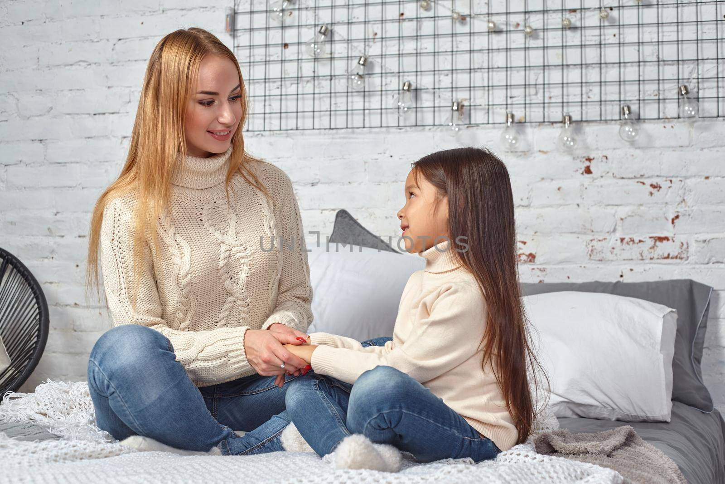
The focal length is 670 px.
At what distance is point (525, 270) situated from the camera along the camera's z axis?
2.08 metres

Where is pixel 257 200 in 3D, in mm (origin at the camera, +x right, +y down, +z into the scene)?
(-234, -92, 1493)

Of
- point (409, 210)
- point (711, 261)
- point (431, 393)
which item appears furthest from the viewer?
point (711, 261)

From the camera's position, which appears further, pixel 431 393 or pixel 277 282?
pixel 277 282

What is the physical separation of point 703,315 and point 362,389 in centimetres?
125

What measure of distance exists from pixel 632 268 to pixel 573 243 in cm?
18

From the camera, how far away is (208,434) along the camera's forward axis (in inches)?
46.5

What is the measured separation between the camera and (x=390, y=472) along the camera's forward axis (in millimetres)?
960

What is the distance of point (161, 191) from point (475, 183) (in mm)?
637

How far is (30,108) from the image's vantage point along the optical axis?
94.5 inches

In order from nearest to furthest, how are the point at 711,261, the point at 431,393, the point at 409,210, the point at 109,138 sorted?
the point at 431,393 < the point at 409,210 < the point at 711,261 < the point at 109,138

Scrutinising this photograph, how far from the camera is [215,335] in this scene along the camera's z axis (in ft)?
4.18

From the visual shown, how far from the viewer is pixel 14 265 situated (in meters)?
2.21

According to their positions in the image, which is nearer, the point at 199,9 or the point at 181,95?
the point at 181,95

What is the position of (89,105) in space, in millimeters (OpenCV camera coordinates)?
(-966, -480, 2367)

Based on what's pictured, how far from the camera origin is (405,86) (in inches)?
83.4

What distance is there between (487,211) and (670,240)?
1.04m

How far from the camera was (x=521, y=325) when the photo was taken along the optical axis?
119 centimetres

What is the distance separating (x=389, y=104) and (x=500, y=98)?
35 cm

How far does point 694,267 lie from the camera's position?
1.99 metres

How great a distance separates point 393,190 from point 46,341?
123 centimetres

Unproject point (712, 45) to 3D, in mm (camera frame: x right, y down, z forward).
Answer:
(1030, -578, 1976)

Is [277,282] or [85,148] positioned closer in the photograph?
[277,282]
